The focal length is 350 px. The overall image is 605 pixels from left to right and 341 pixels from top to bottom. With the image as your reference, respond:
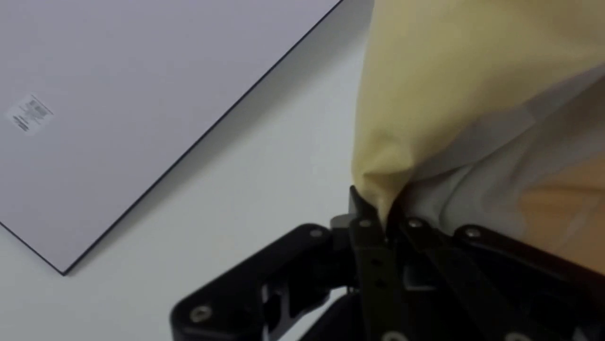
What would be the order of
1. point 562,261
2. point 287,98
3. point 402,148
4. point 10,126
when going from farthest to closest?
point 287,98, point 10,126, point 402,148, point 562,261

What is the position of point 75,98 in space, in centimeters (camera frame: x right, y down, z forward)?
(-30.2, -9.8, 45.9)

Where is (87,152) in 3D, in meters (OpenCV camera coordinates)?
(-0.286, -0.026, 0.456)

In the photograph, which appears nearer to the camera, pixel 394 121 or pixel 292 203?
pixel 394 121

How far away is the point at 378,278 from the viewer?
3.56 inches

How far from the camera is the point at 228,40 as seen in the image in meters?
0.509

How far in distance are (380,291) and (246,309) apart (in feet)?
0.110

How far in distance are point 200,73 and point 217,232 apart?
0.233m

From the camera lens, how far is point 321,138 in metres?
0.587

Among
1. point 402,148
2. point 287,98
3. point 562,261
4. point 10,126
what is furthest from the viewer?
point 287,98

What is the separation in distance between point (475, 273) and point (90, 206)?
485 millimetres

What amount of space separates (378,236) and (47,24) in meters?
0.542

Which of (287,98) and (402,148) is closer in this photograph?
(402,148)

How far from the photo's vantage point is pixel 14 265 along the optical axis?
436 millimetres

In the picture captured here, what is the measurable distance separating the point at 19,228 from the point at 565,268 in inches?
21.57

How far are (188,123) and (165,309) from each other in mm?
259

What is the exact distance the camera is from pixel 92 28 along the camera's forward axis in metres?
0.470

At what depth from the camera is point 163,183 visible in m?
0.490

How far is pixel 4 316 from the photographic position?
428mm

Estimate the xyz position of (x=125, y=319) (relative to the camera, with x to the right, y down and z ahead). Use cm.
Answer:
(-23.7, 19.6, 46.2)

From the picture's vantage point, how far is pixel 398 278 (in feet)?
0.299

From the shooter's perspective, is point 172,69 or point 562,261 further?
point 172,69

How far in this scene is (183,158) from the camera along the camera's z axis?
1.649 ft
